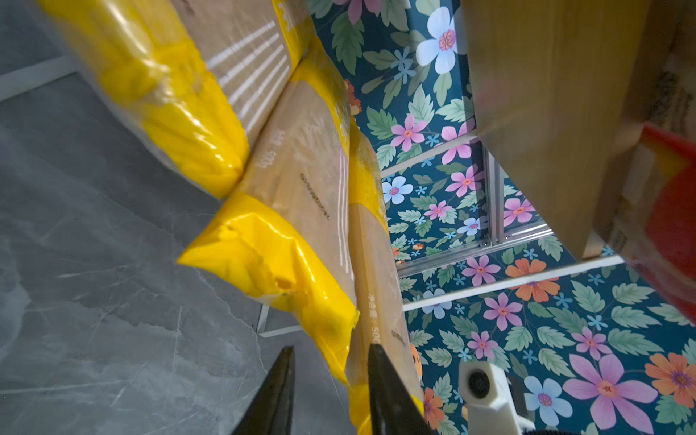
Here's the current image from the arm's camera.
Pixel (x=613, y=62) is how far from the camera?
10.9 cm or so.
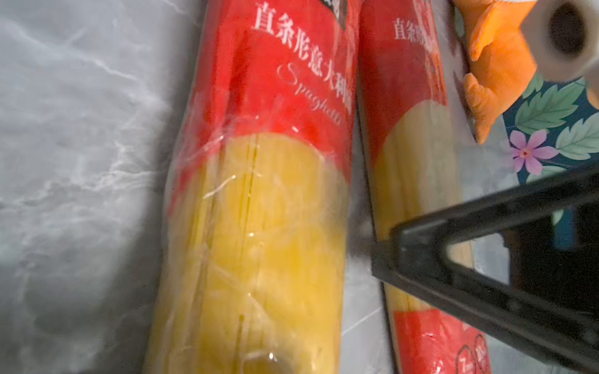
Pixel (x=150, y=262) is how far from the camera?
10.1 cm or so.
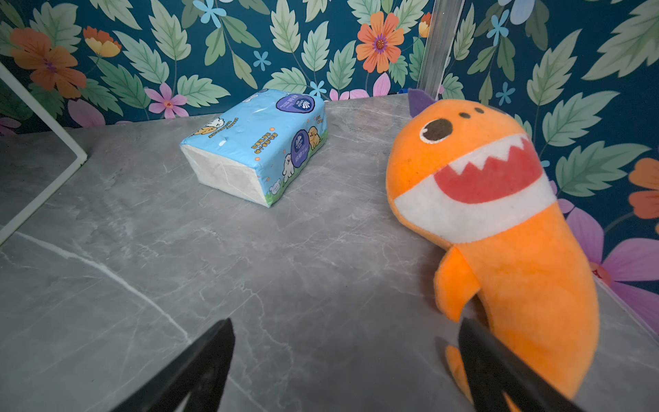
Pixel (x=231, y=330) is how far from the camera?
9.3 cm or so.
